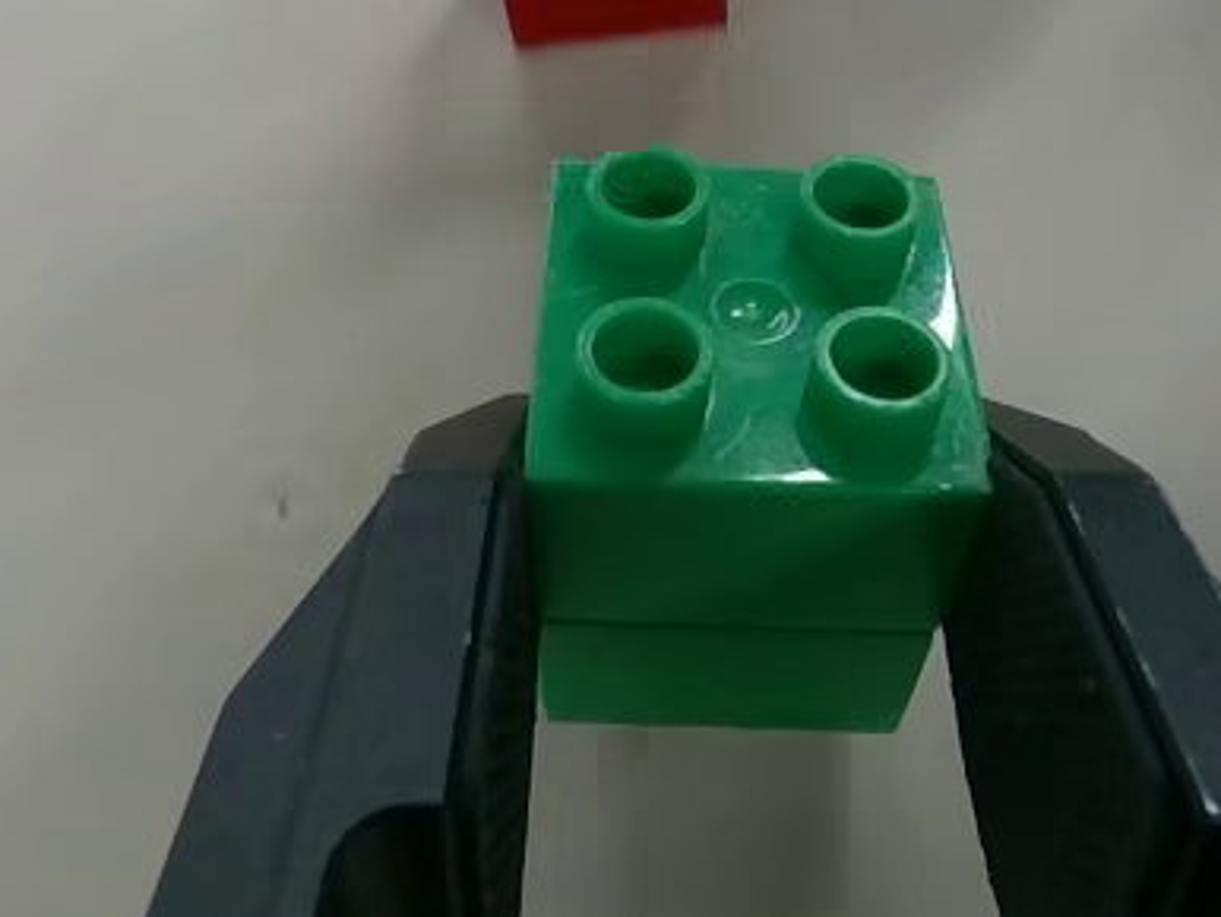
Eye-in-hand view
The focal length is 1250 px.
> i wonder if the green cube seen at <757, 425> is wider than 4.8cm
no
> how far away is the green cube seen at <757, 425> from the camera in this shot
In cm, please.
~8.1cm
